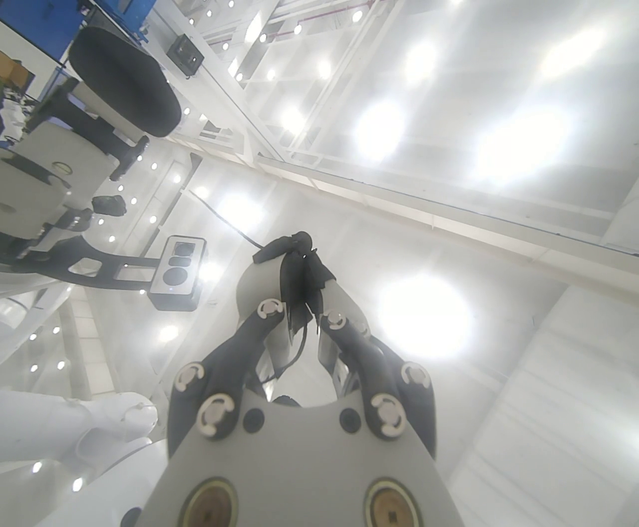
ok so pixel (548, 30) and pixel (130, 304), which one is further away from the camera in this shot
Reply in plain English.
Of pixel (548, 30) and pixel (130, 304), the more remote from the camera is pixel (130, 304).

ok so pixel (560, 173) and pixel (301, 217), which one is further away from the camera in this shot
Reply in plain English.
Of pixel (560, 173) and pixel (301, 217), the more remote from the camera is pixel (301, 217).

ok so pixel (571, 219) and pixel (501, 370), which one is further away from the camera in this shot
Reply in plain English.
Of pixel (571, 219) and pixel (501, 370), the more remote from the camera is pixel (501, 370).

How far would I have to move to get from pixel (560, 173) to pixel (501, 370) in a straight line? No need to be exact. Reply in plain English.
As the crow flies, pixel (560, 173) to pixel (501, 370) is 10 feet.

